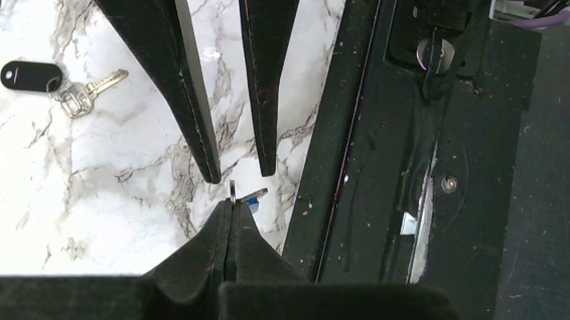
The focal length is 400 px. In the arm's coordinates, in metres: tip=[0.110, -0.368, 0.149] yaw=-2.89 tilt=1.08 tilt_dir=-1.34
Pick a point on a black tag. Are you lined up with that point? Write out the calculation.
Black tag: pixel (20, 76)
Where the gripper would land if it went straight down: (236, 226)
Offset right in the picture ~ -0.160 m
Offset up in the picture ~ 0.109 m
Picture right, in the arm's axes = (cos(yaw), sin(yaw)) = (cos(-2.89), sin(-2.89)) = (-0.969, -0.249)
Picture up, in the arm's axes = (-sin(yaw), cos(yaw)) = (0.249, -0.969)
Move = offset right * picture right + offset up * picture up = -0.160 * (-0.969, -0.249) + 0.109 * (0.249, -0.969) = (0.182, -0.066) m
New position = tip + move = (0.110, -0.368) + (0.182, -0.066) = (0.292, -0.434) m
Distance to move = sqrt(0.182**2 + (-0.066)**2) = 0.194 m
Lined up (within 0.02 m)? 0.194 >= 0.02, so no
